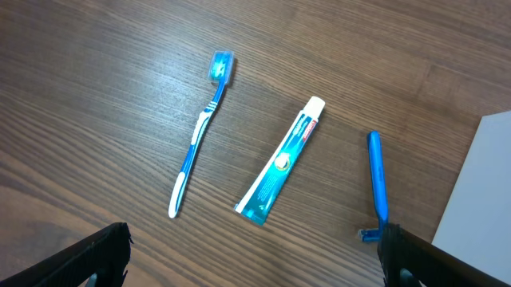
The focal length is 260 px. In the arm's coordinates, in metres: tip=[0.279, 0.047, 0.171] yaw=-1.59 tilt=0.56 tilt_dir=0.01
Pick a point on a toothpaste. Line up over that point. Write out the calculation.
Toothpaste: pixel (254, 206)
Where the gripper would land: (257, 194)
Offset right in the image ≈ -0.004 m
Offset up in the image ≈ -0.012 m
Image right, in the arm's axes = (cos(yaw), sin(yaw)) = (cos(-1.59), sin(-1.59)) = (-0.019, -1.000)
Image up, in the arm's axes = (-sin(yaw), cos(yaw)) = (1.000, -0.019)
Move = offset right × image right + offset up × image up = -0.004 × (-0.019, -1.000) + (-0.012) × (1.000, -0.019) = (-0.012, 0.004) m
New position = tip + move = (0.279, 0.047) + (-0.012, 0.004) = (0.267, 0.051) m
Length of the move = √((-0.012)² + 0.004²) = 0.013 m
Lined up already (within 0.02 m)? 0.013 < 0.02, so yes
